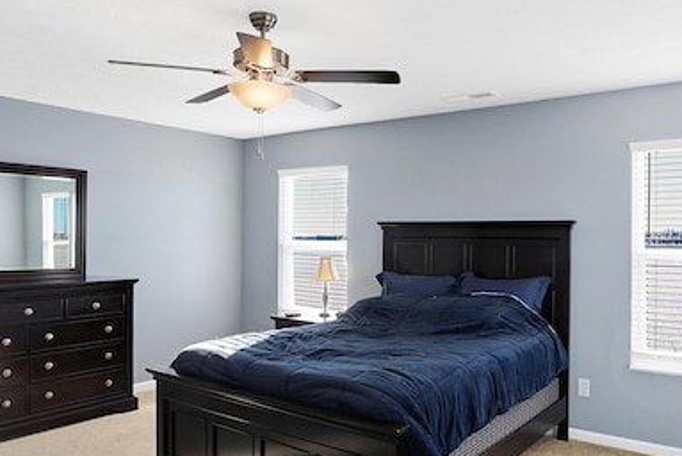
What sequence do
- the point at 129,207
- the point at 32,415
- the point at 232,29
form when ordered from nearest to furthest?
the point at 232,29, the point at 32,415, the point at 129,207

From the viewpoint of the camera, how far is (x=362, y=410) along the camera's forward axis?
2.48 metres

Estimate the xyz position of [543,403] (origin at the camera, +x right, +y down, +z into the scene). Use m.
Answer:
(1.35, 1.16, 3.85)

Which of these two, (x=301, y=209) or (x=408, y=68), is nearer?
(x=408, y=68)

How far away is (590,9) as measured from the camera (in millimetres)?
2651

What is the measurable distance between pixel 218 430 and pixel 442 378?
120cm

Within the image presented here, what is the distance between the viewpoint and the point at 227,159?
21.0ft

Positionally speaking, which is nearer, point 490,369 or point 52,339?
point 490,369

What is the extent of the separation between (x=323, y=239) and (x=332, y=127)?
108 cm

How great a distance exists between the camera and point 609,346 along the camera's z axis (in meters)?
3.99

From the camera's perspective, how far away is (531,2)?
2606mm

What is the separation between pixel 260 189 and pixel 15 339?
2760mm

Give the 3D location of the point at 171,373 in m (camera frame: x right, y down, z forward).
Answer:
(-0.92, 0.80, 3.39)

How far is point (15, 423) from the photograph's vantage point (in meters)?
4.33

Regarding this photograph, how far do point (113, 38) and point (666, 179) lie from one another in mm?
3479

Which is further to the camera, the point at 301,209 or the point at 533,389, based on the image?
the point at 301,209

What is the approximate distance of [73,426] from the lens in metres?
4.58

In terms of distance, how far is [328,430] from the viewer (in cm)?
259

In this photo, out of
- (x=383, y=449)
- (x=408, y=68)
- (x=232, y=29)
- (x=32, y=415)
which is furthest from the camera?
(x=32, y=415)

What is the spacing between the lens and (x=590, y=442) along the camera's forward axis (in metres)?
4.04

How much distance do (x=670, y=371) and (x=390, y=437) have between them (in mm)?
2389

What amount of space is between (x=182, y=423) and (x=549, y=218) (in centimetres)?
282

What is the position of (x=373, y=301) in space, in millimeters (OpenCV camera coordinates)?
(250, 554, 4469)
